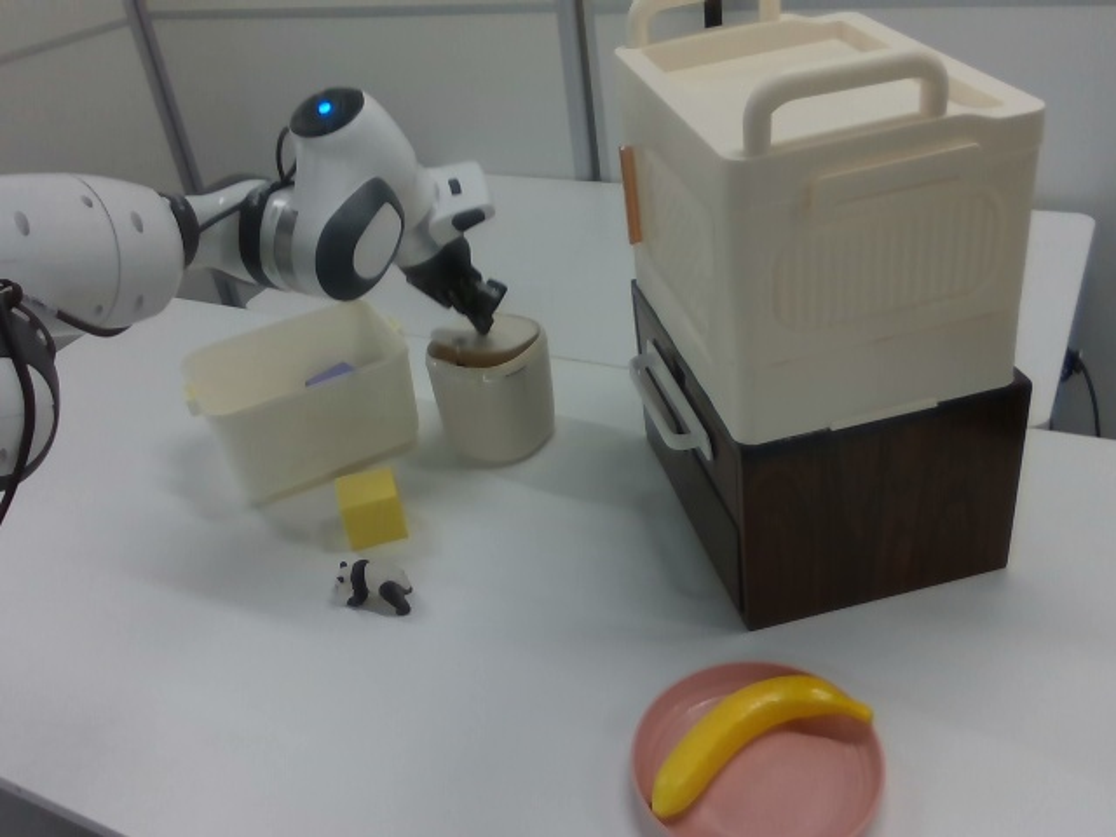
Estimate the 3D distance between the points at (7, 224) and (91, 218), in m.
0.06
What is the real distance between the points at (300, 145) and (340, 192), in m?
0.05
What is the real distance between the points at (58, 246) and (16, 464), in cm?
15.1
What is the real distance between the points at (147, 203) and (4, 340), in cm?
17.5
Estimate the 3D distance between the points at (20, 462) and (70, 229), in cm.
16.4
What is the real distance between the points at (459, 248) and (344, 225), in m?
0.19
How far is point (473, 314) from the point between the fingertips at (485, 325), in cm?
5.0
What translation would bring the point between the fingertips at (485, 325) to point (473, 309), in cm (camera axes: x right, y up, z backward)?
-1.0, 1.2, 5.6
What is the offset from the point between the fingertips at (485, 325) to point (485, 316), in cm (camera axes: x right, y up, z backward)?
0.4, 0.4, 6.2
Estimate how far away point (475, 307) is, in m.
1.17
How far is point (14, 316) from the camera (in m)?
0.63
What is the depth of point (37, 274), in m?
0.66
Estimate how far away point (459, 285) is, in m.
1.11
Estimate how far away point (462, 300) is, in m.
1.14
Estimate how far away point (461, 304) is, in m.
1.15
